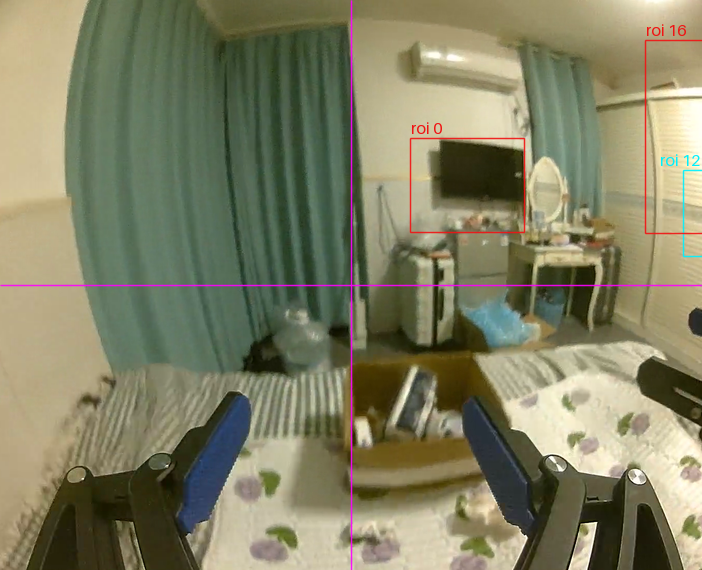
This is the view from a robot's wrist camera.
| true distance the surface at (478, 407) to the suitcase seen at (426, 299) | 1.86 m |
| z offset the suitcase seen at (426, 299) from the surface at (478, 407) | 1.81 m |
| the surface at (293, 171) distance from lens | 2.10 m |
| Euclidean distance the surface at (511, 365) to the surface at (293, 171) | 1.93 m |
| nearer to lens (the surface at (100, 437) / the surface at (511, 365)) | The surface at (100, 437) |
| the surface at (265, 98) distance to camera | 1.94 m |
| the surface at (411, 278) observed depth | 1.97 m |
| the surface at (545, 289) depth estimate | 2.21 m |
